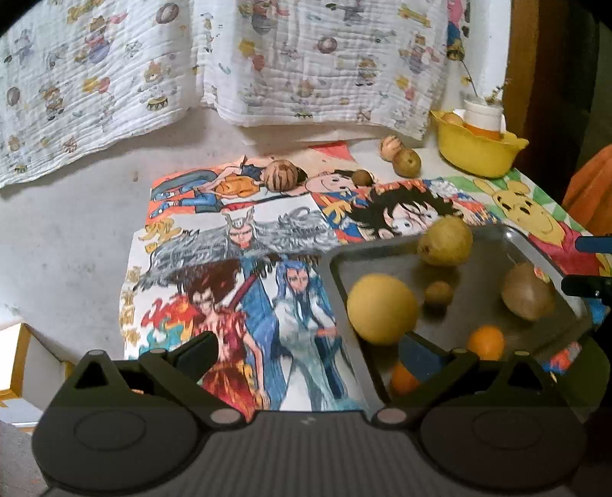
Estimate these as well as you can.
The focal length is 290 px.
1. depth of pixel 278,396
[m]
0.201 m
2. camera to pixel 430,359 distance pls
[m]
0.105 m
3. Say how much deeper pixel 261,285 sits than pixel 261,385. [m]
0.064 m
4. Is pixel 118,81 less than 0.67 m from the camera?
Yes
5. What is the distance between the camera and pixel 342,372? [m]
0.215 m
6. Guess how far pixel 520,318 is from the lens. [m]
0.238 m
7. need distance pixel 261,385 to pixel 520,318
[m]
0.269 m
